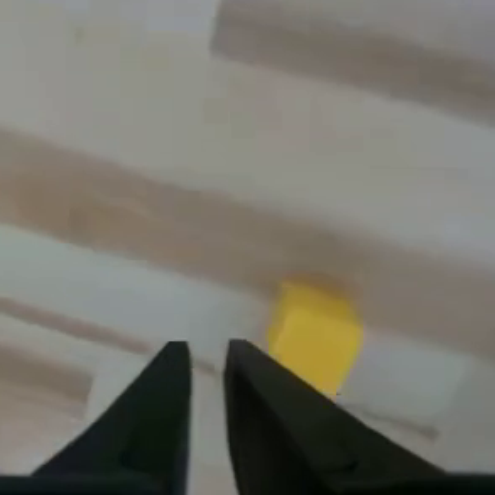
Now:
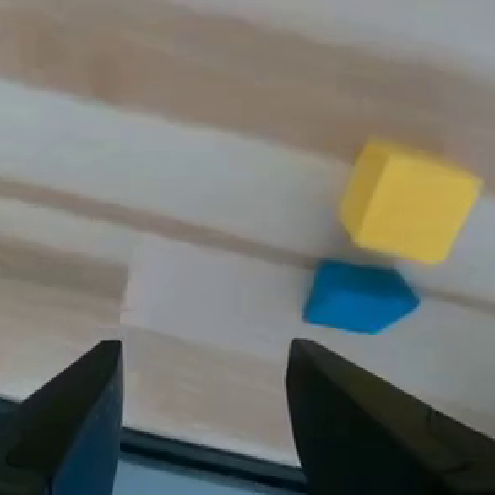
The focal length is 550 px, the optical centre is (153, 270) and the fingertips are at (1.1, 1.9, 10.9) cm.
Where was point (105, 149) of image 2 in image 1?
[79, 280]
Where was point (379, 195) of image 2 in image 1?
[285, 332]
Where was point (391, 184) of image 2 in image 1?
[291, 326]
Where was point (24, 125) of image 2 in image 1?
[17, 258]
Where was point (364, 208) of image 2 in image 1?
[273, 344]
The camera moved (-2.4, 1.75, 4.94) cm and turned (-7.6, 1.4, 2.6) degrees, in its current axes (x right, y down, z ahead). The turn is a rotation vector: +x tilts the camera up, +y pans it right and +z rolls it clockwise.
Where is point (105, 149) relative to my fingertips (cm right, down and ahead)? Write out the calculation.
Match in image 1: (79, 280)
Lens distortion: small
Corrected for the turn = (79, 280) rotated by (7.6, -1.4, -2.6) degrees = (64, 210)
Shift in y = 210 − 149 = 61 px
Pixels from centre = 210 − 270 = -60 px
Depth = (focal length × move down − pixels from centre × move ahead) ÷ shift = (550 × 1.75 − (-60) × 4.94) ÷ 61 = (962.5 − (-296.4)) ÷ 61 = 1258.9 ÷ 61 = 20.6 cm
Right of the camera = (x − centre x) × depth ÷ focal length = (105 − 153) × 20.6 ÷ 550 = -1.8 cm
Down from the camera = (y − centre y) × depth ÷ focal length = (149 − 270) × 20.6 ÷ 550 = -4.5 cm
Offset = (right, down, depth) − fingertips = (-1.8, -4.5, 20.6) − (1.1, 1.9, 10.9) = (-2.9, -6.4, 9.7) cm
Between the fingers? no
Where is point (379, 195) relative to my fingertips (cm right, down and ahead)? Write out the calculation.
Match in image 1: (285, 332)
Lens distortion: small
Corrected for the turn = (285, 332) rotated by (7.6, -1.4, -2.6) degrees = (271, 253)
Shift in x = 271 − 379 = -108 px
Pixels from centre = 271 − 153 = 118 px
Depth = (focal length × move right − pixels from centre × move ahead) ÷ shift = (550 × (-2.4) − 118 × 4.94) ÷ (-108) = (-1320 − 582.92) ÷ (-108) = -1902.92 ÷ (-108) = 17.6 cm
Right of the camera = (x − centre x) × depth ÷ focal length = (379 − 153) × 17.6 ÷ 550 = 7.2 cm
Down from the camera = (y − centre y) × depth ÷ focal length = (195 − 270) × 17.6 ÷ 550 = -2.4 cm
Offset = (right, down, depth) − fingertips = (7.2, -2.4, 17.6) − (1.1, 1.9, 10.9) = (6.1, -4.3, 6.7) cm
Between the fingers? no
